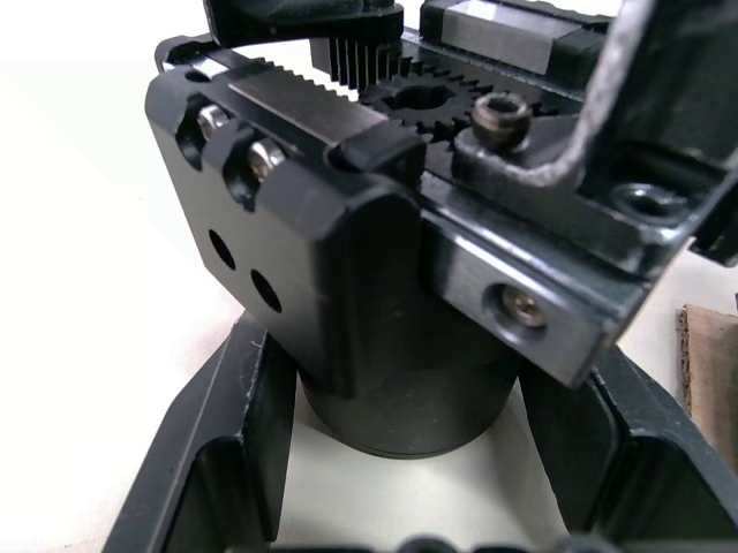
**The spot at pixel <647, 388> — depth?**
Looks like 62 mm.

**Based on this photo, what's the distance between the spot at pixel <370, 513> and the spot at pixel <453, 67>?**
Close to 75 mm.

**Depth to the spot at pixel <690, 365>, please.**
The spot at pixel <690, 365> sits about 101 mm away.

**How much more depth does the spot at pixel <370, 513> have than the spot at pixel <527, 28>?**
21 mm.

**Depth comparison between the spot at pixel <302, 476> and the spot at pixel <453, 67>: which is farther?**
The spot at pixel <302, 476> is deeper.

